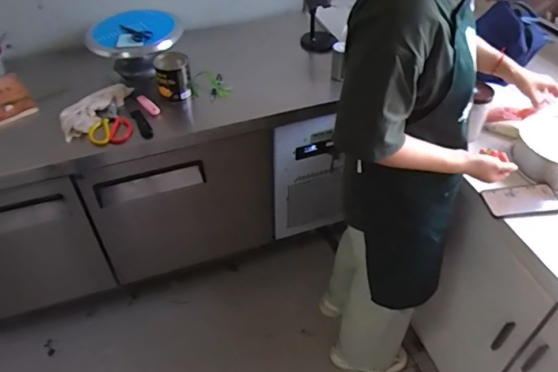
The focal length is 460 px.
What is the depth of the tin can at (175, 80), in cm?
132.6
